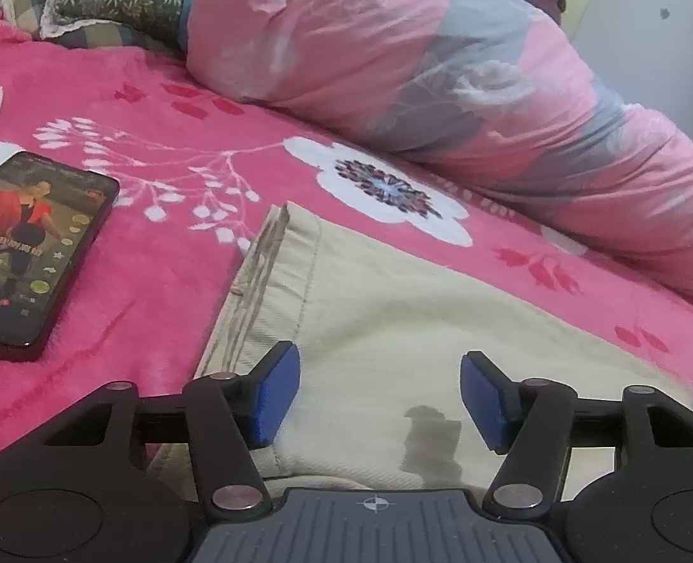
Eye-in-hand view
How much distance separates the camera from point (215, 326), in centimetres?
18.1 centimetres

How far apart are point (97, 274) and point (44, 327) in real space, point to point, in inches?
1.9 inches

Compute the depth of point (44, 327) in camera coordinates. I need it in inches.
5.6 inches

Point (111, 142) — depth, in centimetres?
31.0 centimetres

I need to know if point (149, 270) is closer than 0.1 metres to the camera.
No

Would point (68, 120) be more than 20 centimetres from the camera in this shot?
Yes

